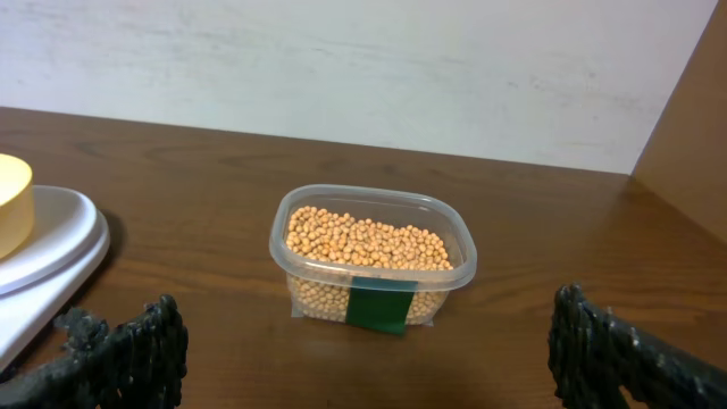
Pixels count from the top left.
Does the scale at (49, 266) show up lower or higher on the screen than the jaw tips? In the frame, the scale at (49, 266) appears higher than the jaw tips.
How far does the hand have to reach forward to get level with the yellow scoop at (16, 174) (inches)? Still 7.3 in.
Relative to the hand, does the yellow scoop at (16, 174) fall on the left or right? Left, as far as I can tell.
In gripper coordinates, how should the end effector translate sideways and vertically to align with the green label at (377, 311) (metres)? The in-plane displacement from the gripper axis to the green label at (377, 311) amounts to 0.013 m to the right and 0.119 m down.
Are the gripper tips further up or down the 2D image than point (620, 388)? In the 2D image, the gripper tips appear further up.
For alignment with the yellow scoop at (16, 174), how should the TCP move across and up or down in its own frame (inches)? Move the gripper 10.2 in to the left and 0.9 in down.
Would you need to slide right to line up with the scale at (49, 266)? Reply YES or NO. NO.
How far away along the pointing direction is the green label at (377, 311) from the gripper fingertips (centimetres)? 14.7 cm in the pointing direction.
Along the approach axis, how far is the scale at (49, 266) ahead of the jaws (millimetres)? Approximately 151 mm.
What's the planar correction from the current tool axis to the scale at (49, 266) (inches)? The in-plane displacement from the gripper axis to the scale at (49, 266) amounts to 9.0 in to the left and 3.3 in down.
